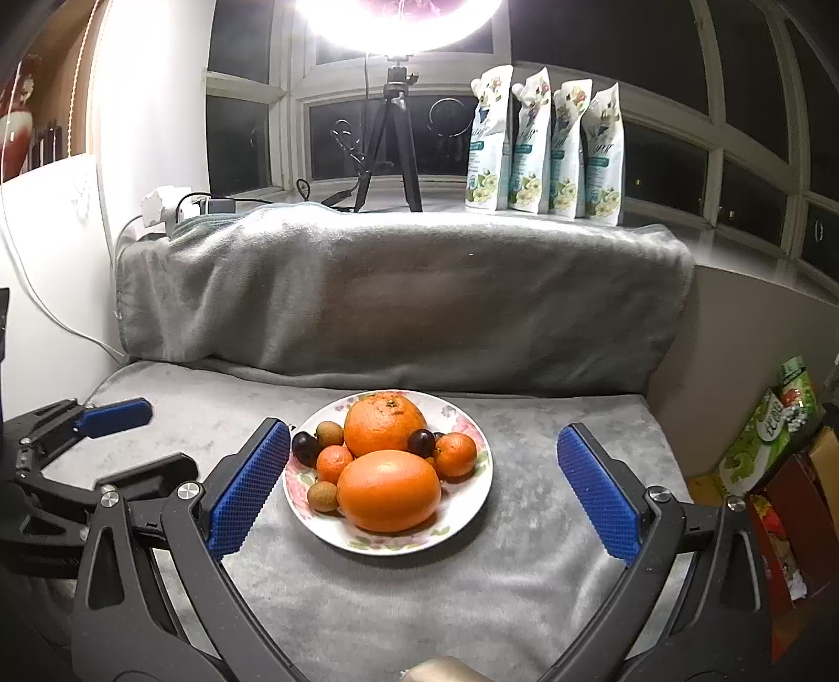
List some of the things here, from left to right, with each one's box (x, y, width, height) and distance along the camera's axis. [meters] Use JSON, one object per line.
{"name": "grey blanket", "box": [117, 204, 576, 192], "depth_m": 0.330}
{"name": "white floral plate", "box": [282, 391, 211, 165], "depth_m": 0.228}
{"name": "dark purple grape", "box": [291, 431, 31, 36], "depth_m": 0.253}
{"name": "large orange fruit", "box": [337, 450, 104, 82], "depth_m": 0.197}
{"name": "large orange fruit", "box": [343, 392, 83, 65], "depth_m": 0.258}
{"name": "black tripod", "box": [354, 65, 68, 147], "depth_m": 0.338}
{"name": "dark purple grape", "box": [407, 429, 28, 29], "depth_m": 0.244}
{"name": "white detergent pouch", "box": [466, 66, 47, 145], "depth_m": 0.412}
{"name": "white detergent pouch", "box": [509, 68, 42, 146], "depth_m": 0.416}
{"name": "white detergent pouch", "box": [548, 79, 45, 139], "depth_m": 0.417}
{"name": "white detergent pouch", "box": [582, 83, 43, 143], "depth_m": 0.368}

